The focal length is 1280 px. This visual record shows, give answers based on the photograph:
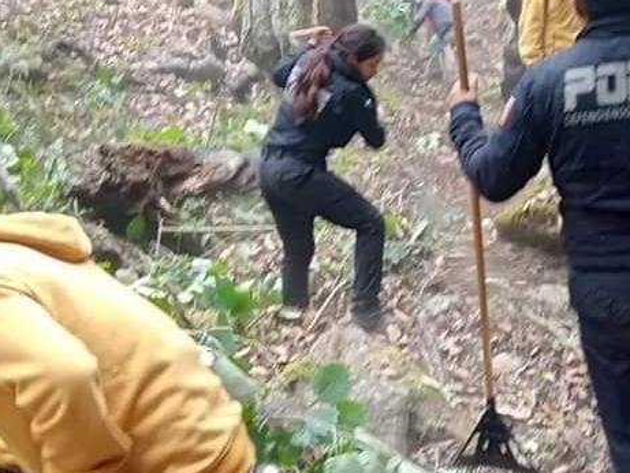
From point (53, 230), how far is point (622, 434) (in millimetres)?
2115

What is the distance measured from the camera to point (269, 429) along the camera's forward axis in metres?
5.52

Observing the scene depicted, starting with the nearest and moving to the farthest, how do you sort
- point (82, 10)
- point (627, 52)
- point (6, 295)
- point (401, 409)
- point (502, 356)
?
point (6, 295), point (627, 52), point (401, 409), point (502, 356), point (82, 10)

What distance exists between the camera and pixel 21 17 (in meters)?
14.1

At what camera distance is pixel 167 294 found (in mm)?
6776

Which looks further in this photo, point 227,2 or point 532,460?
point 227,2

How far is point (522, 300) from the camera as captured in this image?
8.06 meters

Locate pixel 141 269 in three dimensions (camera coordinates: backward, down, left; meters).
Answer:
(-7.78, 0.20, 1.04)

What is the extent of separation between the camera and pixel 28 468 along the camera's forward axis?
290cm

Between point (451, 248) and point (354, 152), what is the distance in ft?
7.73

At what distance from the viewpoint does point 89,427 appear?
256 cm

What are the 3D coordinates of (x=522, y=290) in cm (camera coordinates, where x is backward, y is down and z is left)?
(-829, 35, -135)

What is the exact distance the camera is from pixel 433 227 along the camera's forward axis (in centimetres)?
938

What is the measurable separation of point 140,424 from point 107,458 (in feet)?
0.43

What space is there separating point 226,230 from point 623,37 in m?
5.05

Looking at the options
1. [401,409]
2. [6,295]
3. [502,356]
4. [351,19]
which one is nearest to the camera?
[6,295]

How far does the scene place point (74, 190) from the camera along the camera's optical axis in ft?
27.4

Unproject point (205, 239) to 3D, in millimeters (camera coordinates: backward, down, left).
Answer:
(-8700, 22, 735)

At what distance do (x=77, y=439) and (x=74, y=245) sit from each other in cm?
49

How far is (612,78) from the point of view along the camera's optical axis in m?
3.82

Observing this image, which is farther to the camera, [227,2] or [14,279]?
[227,2]

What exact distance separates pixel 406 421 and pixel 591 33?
270 cm
